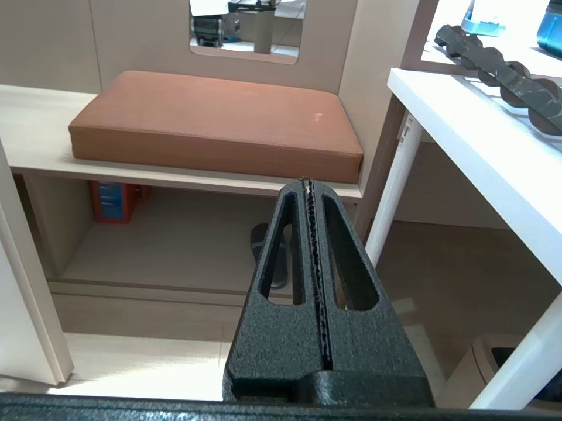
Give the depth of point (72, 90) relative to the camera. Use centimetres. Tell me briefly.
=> About 119.9 centimeters.
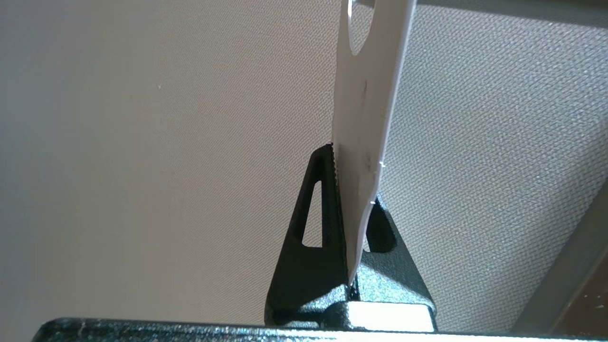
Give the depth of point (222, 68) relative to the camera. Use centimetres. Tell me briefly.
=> About 17.6 centimeters.
